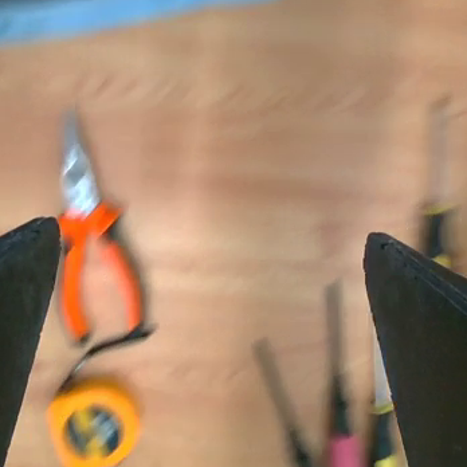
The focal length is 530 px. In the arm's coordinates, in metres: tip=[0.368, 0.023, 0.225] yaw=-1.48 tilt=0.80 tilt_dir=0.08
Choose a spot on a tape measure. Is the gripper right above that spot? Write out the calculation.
Tape measure: at (94, 420)
Going straight down, the gripper lands at: (211, 173)
Gap right in the image ≈ -0.077 m
Gap up in the image ≈ -0.174 m
Image right, in the arm's axes = (cos(yaw), sin(yaw)) = (cos(-1.48), sin(-1.48)) = (0.091, -0.996)
Image up, in the arm's axes = (-sin(yaw), cos(yaw)) = (0.996, 0.091)
Move = gap right × image right + gap up × image up = -0.077 × (0.091, -0.996) + (-0.174) × (0.996, 0.091) = (-0.180, 0.061) m
Goal = tip + move = (0.368, 0.023) + (-0.180, 0.061) = (0.188, 0.084) m
Distance to move = √((-0.180)² + 0.061²) = 0.190 m
Lined up (within 0.02 m)? 0.190 ≥ 0.02, so no
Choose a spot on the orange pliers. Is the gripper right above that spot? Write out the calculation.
Orange pliers: at (89, 218)
Going straight down, the gripper lands at: (211, 173)
Gap right in the image ≈ -0.080 m
Gap up in the image ≈ -0.031 m
Image right, in the arm's axes = (cos(yaw), sin(yaw)) = (cos(-1.48), sin(-1.48)) = (0.091, -0.996)
Image up, in the arm's axes = (-sin(yaw), cos(yaw)) = (0.996, 0.091)
Move = gap right × image right + gap up × image up = -0.080 × (0.091, -0.996) + (-0.031) × (0.996, 0.091) = (-0.038, 0.077) m
Goal = tip + move = (0.368, 0.023) + (-0.038, 0.077) = (0.330, 0.100) m
Distance to move = √((-0.038)² + 0.077²) = 0.086 m
Lined up (within 0.02 m)? 0.086 ≥ 0.02, so no
